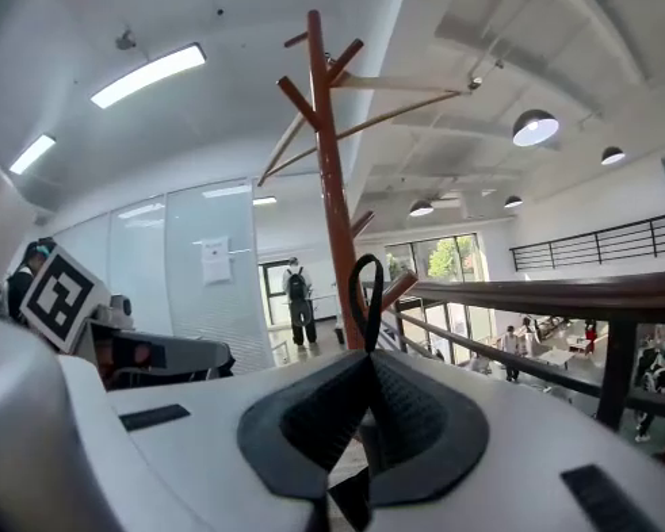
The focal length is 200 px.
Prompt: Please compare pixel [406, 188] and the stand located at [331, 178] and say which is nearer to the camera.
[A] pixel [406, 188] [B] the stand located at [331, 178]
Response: [B] the stand located at [331, 178]

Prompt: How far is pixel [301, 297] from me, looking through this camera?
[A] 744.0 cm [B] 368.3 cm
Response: [B] 368.3 cm

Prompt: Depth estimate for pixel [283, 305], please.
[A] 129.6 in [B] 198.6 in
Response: [B] 198.6 in

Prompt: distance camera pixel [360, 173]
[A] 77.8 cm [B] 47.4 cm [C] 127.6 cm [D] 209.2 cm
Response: [D] 209.2 cm

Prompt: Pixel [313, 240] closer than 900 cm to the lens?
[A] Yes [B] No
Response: [A] Yes

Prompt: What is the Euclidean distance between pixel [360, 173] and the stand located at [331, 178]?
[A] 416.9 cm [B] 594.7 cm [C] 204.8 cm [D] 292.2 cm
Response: [C] 204.8 cm

